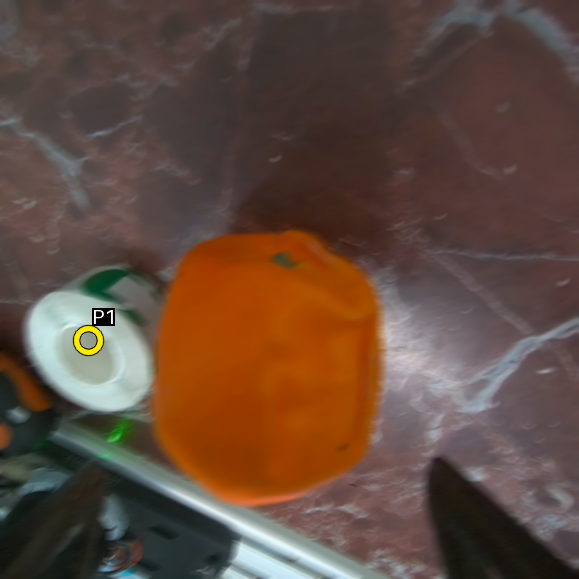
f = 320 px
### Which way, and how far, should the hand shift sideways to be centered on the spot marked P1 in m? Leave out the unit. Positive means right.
-0.071

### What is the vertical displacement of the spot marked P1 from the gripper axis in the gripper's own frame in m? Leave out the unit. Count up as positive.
+0.012

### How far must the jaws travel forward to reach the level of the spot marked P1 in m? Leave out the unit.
0.046

